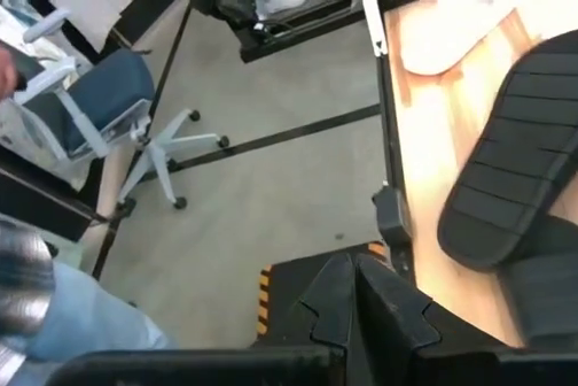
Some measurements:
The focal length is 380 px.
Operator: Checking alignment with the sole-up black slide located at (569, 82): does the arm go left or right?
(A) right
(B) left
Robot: A
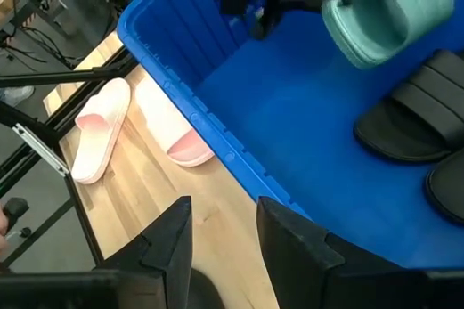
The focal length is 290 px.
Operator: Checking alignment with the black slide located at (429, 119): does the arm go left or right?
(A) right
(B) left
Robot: A
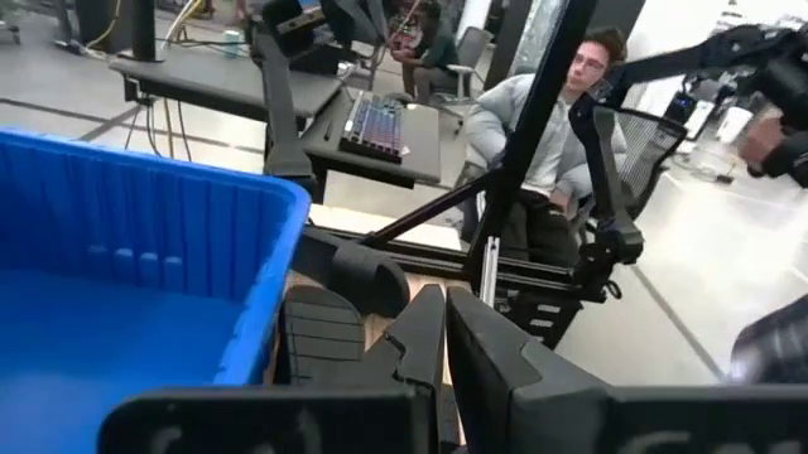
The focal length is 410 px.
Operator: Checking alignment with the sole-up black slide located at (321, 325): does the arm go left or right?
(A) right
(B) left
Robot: B
